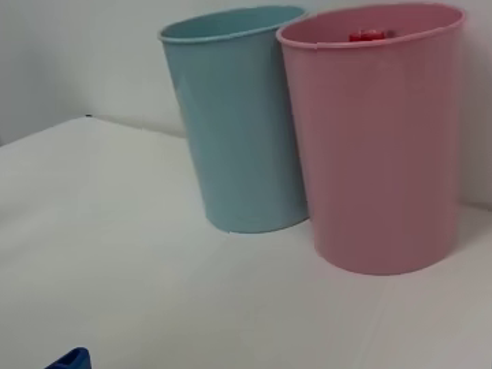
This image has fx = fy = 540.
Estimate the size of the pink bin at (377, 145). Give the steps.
True span ≈ 26.5 cm
Edge pixels: (371, 6), (371, 272)
Span in the image = 272 - 6 = 266 px
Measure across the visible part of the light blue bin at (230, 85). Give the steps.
True span ≈ 26.1 cm
Edge pixels: (231, 10), (235, 232)
Span in the image = √((235 - 231)² + (232 - 10)²) = 222 px
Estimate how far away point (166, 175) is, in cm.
79.1
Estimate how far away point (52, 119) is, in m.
1.245
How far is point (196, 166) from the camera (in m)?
0.617
